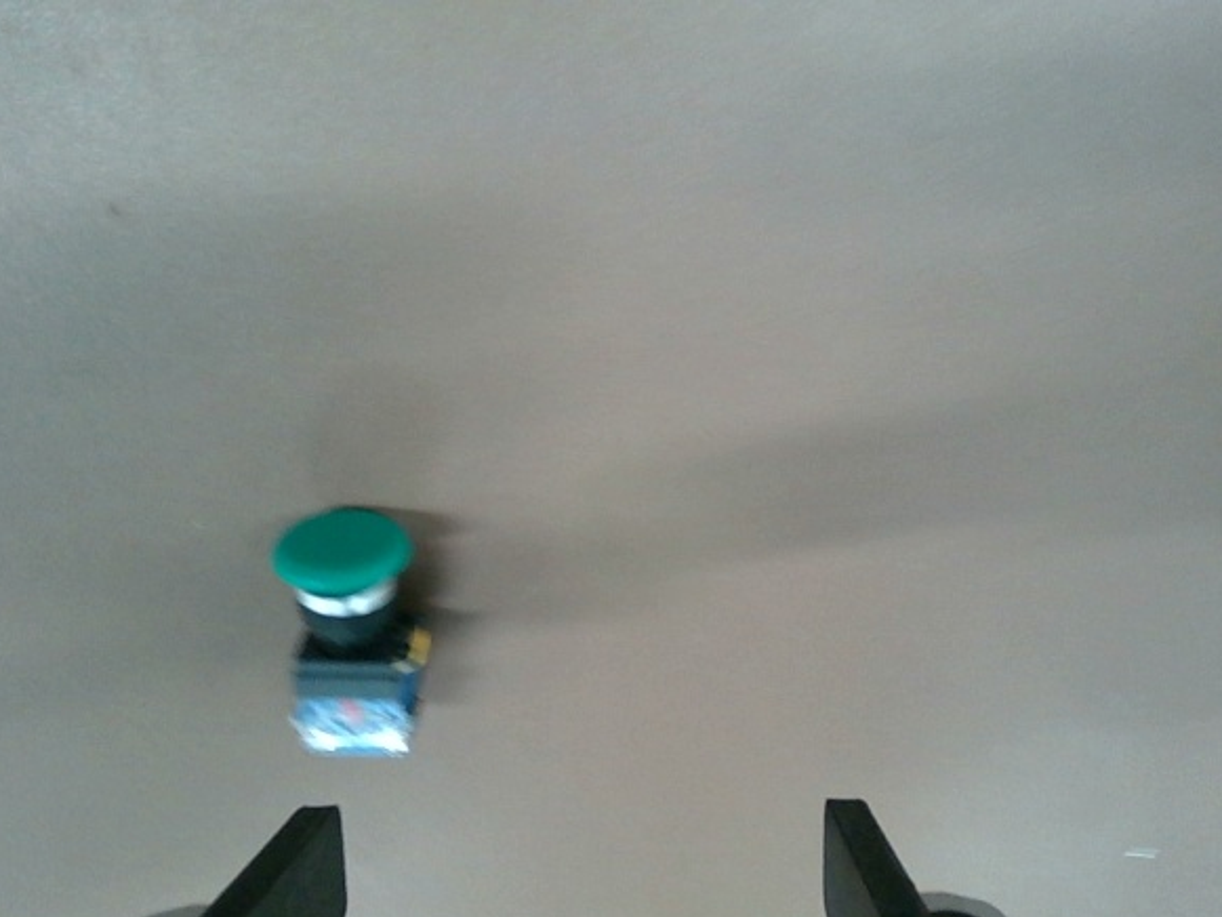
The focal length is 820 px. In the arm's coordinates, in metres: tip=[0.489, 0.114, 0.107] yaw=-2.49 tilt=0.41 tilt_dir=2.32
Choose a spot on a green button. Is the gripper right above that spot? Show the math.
Green button: at (341, 552)
Spot straight below the gripper: (590, 534)
Offset right in the picture ≈ -0.073 m
Offset up in the picture ≈ 0.009 m, after correcting for the viewing angle (in raw pixels, the point is below the landing spot)
Picture right, in the arm's axes = (cos(yaw), sin(yaw)) = (cos(-2.49), sin(-2.49)) = (-0.795, -0.606)
Picture up, in the arm's axes = (-sin(yaw), cos(yaw)) = (0.606, -0.795)
Move = offset right · picture right + offset up · picture up = -0.073 · (-0.795, -0.606) + 0.009 · (0.606, -0.795) = (0.063, 0.037) m
New position = tip + move = (0.489, 0.114) + (0.063, 0.037) = (0.552, 0.151) m
Distance to move = √(0.063² + 0.037²) = 0.073 m
Lined up (within 0.02 m)? 0.073 ≥ 0.02, so no
